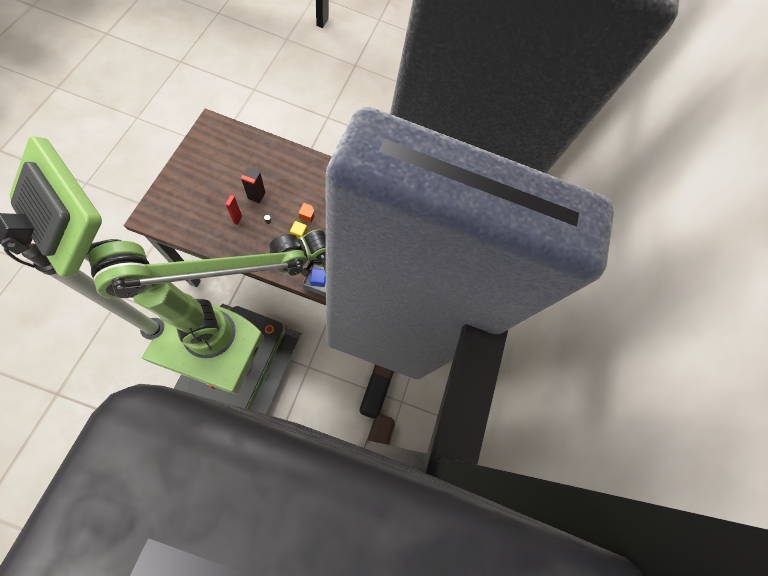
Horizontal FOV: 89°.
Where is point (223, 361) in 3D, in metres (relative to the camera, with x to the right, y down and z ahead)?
(-0.639, 0.293, 1.568)

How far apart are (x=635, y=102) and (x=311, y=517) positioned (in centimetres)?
211.4

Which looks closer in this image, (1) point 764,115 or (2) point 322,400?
(1) point 764,115

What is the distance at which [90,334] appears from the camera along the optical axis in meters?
2.262

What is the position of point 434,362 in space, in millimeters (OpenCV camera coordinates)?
(170, 251, 1327)

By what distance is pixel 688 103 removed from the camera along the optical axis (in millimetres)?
1346

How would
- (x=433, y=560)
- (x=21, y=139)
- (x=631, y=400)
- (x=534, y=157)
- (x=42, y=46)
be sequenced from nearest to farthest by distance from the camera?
(x=433, y=560) < (x=534, y=157) < (x=631, y=400) < (x=21, y=139) < (x=42, y=46)

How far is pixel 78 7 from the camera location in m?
3.050

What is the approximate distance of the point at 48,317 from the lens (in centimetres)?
226.2

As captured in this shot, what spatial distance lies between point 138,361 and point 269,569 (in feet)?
7.991

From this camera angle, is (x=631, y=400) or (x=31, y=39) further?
(x=31, y=39)

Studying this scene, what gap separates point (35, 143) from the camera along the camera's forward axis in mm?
841

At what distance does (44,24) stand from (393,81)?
8.708 ft

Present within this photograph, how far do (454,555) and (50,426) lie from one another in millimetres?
2639

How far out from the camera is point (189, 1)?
3227mm

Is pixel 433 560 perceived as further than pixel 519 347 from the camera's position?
No

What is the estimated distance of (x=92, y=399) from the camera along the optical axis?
215.1 cm

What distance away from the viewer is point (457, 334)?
3.259 feet

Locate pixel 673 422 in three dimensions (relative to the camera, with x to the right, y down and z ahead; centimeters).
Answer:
(68.8, 31.9, 93.5)

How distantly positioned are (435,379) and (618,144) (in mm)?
1569

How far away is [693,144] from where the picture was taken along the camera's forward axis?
48.81 inches

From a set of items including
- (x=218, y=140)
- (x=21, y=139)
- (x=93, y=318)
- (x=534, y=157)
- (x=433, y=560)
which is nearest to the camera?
(x=433, y=560)

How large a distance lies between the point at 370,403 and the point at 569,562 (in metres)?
2.069
